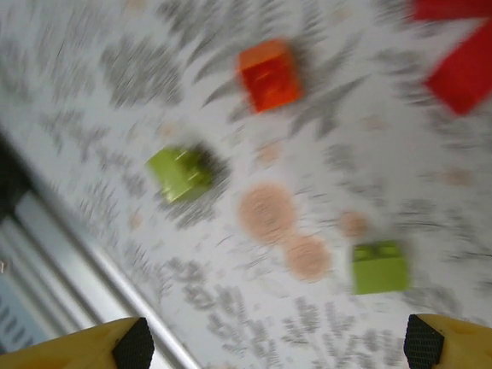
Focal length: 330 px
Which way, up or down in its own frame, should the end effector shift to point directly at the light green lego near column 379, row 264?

Down.

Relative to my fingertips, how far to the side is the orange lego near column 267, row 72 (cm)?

Left: 0.4 cm.

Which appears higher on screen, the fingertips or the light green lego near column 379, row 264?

The light green lego near column 379, row 264.

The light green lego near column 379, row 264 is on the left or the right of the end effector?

Right.

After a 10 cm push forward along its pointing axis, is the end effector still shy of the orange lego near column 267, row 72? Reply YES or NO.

YES.

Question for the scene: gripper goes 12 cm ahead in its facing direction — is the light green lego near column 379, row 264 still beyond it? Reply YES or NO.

NO.

